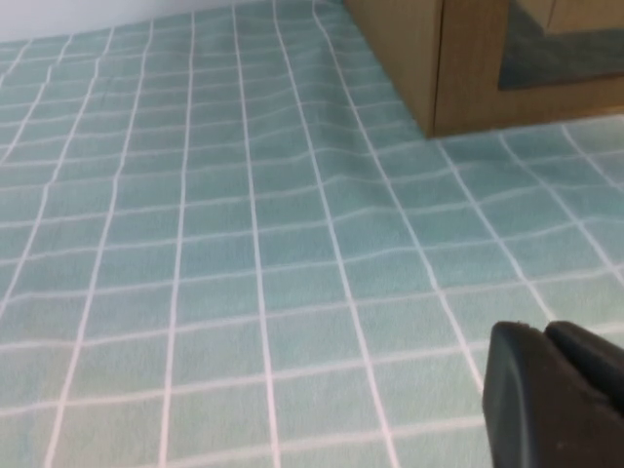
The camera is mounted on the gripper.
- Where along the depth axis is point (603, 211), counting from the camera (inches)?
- 14.2 inches
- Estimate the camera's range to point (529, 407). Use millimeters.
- 81 millimeters
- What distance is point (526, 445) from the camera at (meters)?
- 0.072 meters
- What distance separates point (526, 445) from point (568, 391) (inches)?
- 0.7 inches
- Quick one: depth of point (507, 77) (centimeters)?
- 41.7 centimeters
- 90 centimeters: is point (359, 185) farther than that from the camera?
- No
